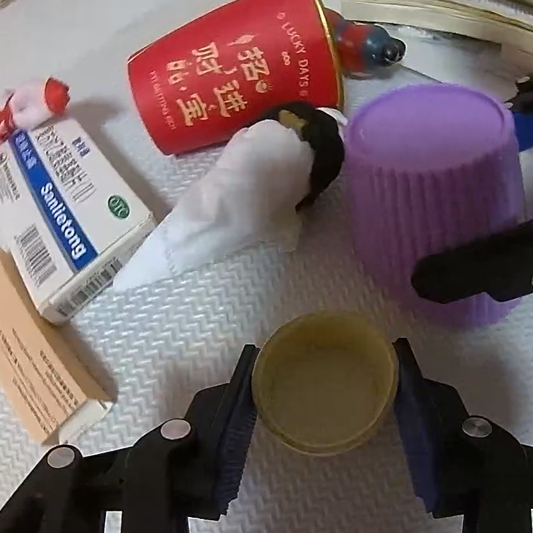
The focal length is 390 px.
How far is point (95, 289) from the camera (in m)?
0.129
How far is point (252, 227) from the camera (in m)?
0.120
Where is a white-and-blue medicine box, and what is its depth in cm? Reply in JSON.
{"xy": [65, 202], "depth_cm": 13.1}
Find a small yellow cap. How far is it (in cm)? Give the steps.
Position in the image: (324, 382)
Edges: (275, 331), (376, 432)
Size in the image = √((376 - 275)² + (432 - 331)²) = 143 px
Actual size ≈ 3.9 cm
Distance = focal length · actual size / size in the image = 390 · 3.9 / 143 = 10.6 cm
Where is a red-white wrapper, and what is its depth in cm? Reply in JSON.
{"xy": [13, 119], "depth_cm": 13.9}
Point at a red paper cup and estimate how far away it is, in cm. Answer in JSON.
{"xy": [239, 78], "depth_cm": 13.1}
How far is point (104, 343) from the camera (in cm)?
12.5
